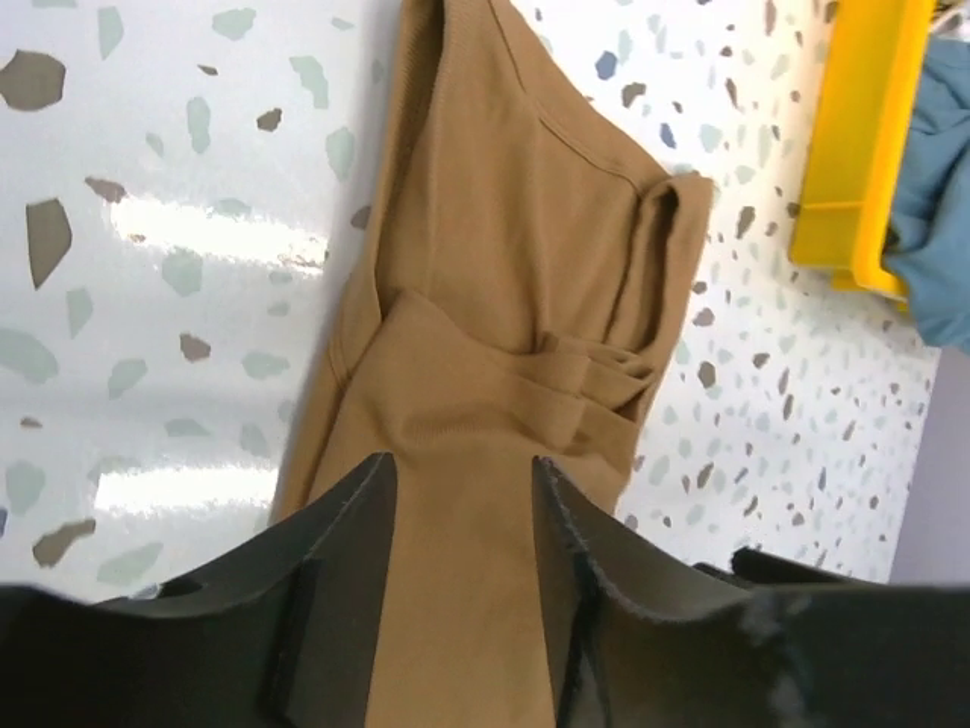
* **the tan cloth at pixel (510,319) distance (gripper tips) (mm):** 135
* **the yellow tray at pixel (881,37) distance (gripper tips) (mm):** 410
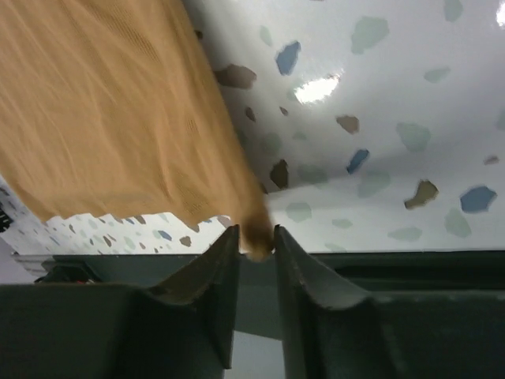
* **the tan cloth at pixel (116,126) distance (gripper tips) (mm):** 132
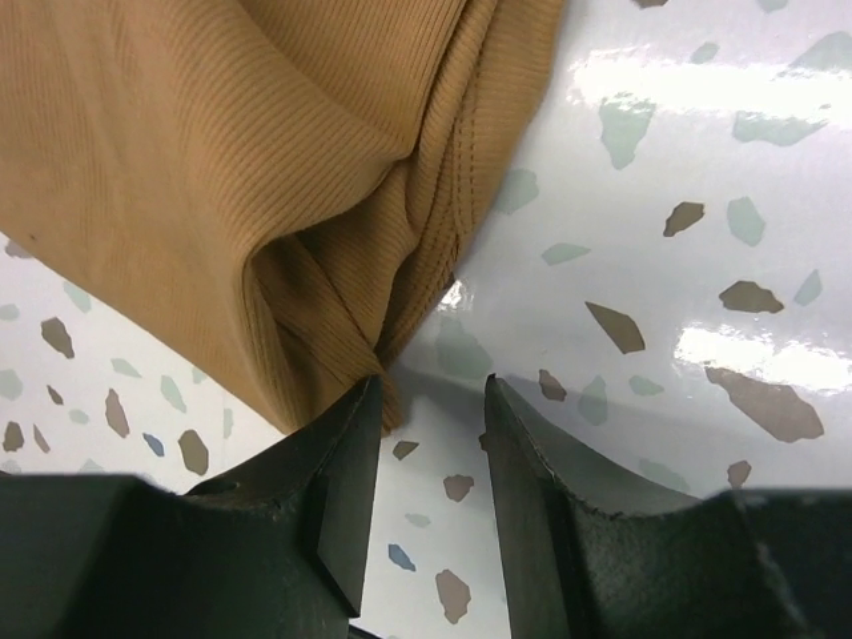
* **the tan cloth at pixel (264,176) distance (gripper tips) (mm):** 72
